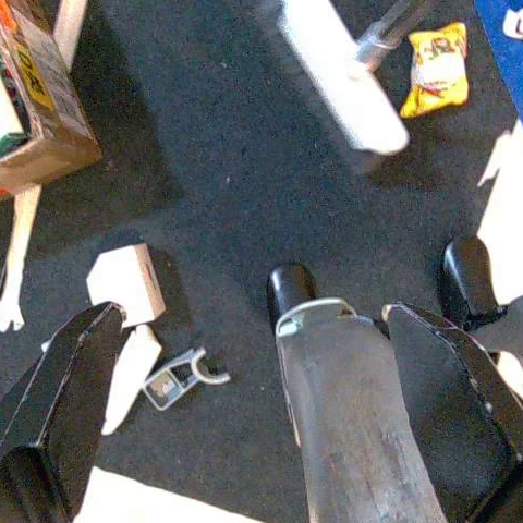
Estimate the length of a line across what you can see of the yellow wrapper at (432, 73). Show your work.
Physical size ≈ 9.5 cm
Edge pixels: (431, 30), (434, 109)
Size in the image = √((434 - 431)² + (109 - 30)²) = 79 px
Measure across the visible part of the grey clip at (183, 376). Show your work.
Physical size ≈ 9.6 cm
Edge pixels: (144, 394), (206, 367)
Size in the image = √((206 - 144)² + (394 - 367)²) = 68 px
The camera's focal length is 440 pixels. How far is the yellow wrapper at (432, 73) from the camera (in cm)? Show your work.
Depth = focal length · physical size / size in the image = 440 · 9.5 / 79 = 52.9 cm
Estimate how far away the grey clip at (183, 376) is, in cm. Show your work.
Depth = focal length · physical size / size in the image = 440 · 9.6 / 68 = 62.1 cm
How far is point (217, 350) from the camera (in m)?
0.65
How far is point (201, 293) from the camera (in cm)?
64.2
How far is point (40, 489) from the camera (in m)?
0.07
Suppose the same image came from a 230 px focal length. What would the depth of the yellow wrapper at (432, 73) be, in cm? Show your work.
Depth = focal length · physical size / size in the image = 230 · 9.5 / 79 = 27.7 cm
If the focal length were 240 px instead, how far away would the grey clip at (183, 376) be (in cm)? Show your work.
Depth = focal length · physical size / size in the image = 240 · 9.6 / 68 = 33.9 cm
